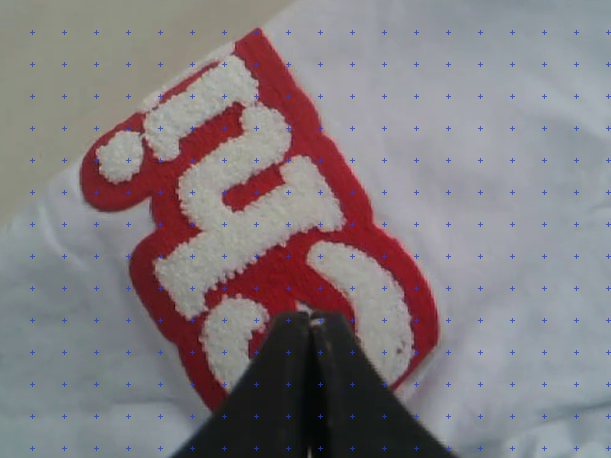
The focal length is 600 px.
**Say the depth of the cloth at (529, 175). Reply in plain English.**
I'd estimate 202 mm.

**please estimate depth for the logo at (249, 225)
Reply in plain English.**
It's roughly 204 mm from the lens.

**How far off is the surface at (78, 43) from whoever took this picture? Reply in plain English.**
Roughly 274 mm.

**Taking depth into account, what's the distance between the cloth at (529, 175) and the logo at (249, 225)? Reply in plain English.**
Roughly 96 mm in a straight line.

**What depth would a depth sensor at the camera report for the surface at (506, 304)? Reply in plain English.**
The camera is 203 mm from the surface at (506, 304).

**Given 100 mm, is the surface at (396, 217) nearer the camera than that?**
no

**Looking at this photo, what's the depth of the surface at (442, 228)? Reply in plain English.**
Its depth is about 206 mm.

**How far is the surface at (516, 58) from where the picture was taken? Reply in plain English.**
The surface at (516, 58) sits about 212 mm away.

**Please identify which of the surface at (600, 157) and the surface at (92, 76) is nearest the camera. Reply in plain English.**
The surface at (600, 157) is in front.

